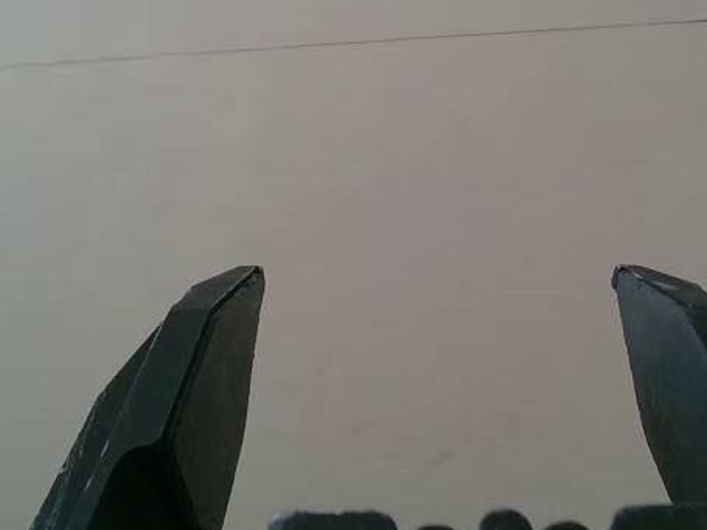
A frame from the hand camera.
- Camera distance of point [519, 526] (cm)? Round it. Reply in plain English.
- The camera is separated from point [519, 526] by 7 cm.
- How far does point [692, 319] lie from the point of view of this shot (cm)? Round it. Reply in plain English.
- Measured from the camera, point [692, 319] is 9 cm away.
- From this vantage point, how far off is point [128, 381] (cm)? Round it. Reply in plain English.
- In this image, the depth of point [128, 381] is roughly 8 cm.
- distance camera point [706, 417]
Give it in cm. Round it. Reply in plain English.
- The distance between the lens and point [706, 417] is 9 cm.
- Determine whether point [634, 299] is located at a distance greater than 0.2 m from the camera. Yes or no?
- no
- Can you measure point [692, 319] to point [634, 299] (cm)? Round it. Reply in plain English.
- The distance separating point [692, 319] and point [634, 299] is roughly 2 cm.
